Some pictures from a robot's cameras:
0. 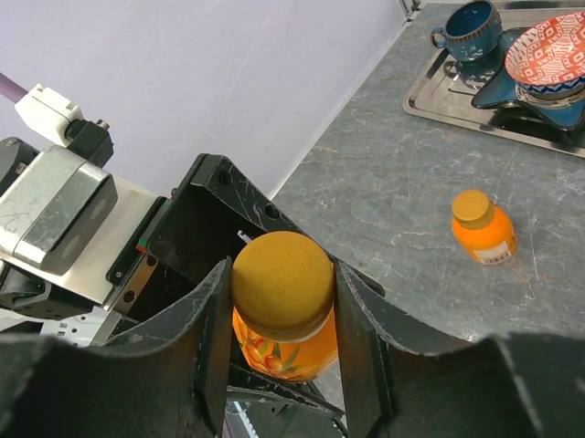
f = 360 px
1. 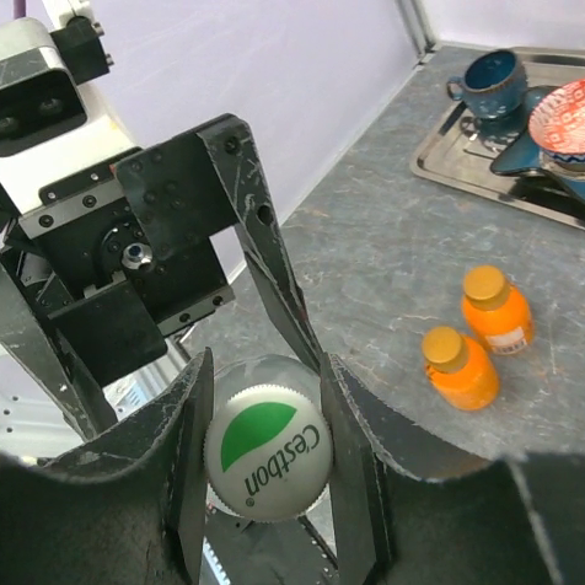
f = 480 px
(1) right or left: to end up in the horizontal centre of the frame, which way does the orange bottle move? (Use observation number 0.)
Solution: Left.
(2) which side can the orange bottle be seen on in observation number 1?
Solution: Right.
